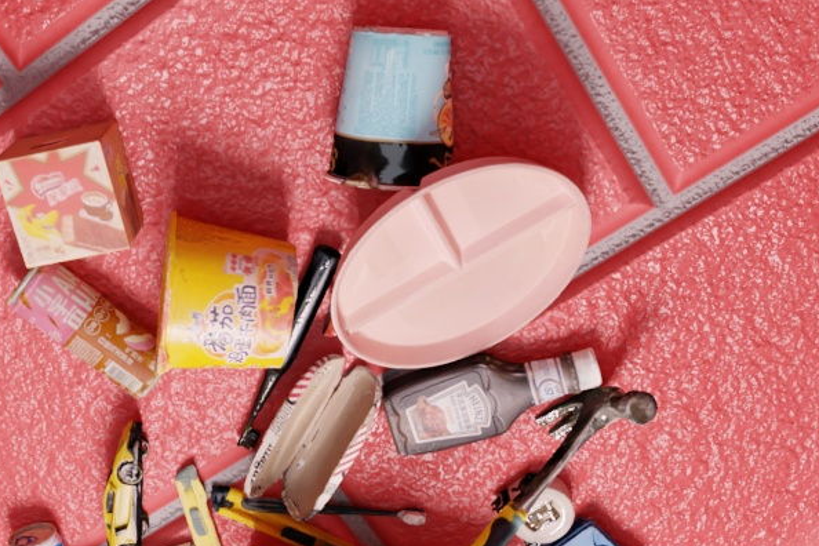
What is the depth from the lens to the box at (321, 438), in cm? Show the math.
Edge pixels: (371, 369), (287, 513)
True size across the line of sight ≈ 15.3 cm
Apparent size = √((371 - 287)² + (513 - 369)²) = 167 px
Focal length ≈ 1270 px
Depth = focal length · true size / apparent size = 1270 · 15.3 / 167 = 116.4 cm
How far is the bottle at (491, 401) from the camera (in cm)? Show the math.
Edge pixels: (385, 416), (600, 376)
True size across the line of sight ≈ 19.9 cm
Apparent size = √((600 - 385)² + (416 - 376)²) = 219 px
Depth = focal length · true size / apparent size = 1270 · 19.9 / 219 = 115.4 cm
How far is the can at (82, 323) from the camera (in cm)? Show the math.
Edge pixels: (21, 281), (156, 381)
True size across the line of sight ≈ 15.0 cm
Apparent size = √((156 - 21)² + (381 - 281)²) = 168 px
Depth = focal length · true size / apparent size = 1270 · 15.0 / 168 = 113.4 cm
